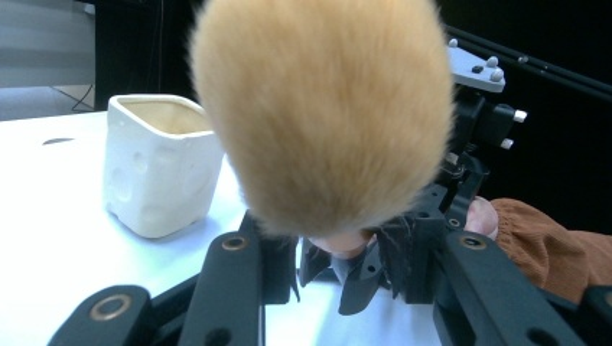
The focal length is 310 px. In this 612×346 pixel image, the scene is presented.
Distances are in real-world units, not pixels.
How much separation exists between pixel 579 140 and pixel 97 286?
89.2cm

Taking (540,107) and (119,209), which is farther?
(540,107)

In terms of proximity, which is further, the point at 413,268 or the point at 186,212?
the point at 186,212

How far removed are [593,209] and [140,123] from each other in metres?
0.91

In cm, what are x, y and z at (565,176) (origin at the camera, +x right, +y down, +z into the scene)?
(59.2, 0.7, 71.1)

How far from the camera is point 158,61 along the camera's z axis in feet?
3.78

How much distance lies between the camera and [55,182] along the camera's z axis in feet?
0.99

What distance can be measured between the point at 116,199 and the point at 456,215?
10.66 inches

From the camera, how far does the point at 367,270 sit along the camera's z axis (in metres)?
0.13

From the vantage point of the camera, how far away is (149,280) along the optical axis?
247mm

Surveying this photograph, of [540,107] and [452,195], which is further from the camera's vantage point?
[540,107]

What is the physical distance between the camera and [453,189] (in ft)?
0.59

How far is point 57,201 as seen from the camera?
28.2 centimetres

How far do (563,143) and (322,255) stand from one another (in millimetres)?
803

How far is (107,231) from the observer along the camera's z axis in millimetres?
273

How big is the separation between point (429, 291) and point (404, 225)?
0.02 m

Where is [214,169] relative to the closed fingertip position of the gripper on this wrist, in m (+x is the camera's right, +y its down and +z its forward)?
(-0.096, -0.011, 0.182)

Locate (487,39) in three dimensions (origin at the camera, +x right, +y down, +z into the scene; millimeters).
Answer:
(420, -311, 722)

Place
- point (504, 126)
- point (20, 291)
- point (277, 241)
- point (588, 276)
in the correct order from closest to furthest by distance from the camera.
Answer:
point (277, 241) < point (504, 126) < point (20, 291) < point (588, 276)

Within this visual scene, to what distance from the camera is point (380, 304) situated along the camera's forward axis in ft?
1.04

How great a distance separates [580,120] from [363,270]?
80.5 centimetres

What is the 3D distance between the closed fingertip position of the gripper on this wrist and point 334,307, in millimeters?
216

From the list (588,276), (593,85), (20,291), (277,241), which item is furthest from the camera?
(593,85)

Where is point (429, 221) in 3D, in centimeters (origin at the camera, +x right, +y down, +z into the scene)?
(3.1, 1.2, 7.9)

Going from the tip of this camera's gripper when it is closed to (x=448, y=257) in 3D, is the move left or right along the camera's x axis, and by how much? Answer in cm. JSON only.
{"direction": "right", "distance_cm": 2.2}

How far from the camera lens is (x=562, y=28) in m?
0.66

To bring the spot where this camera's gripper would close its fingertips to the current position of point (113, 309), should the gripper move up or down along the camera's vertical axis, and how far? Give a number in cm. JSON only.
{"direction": "down", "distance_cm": 1.7}
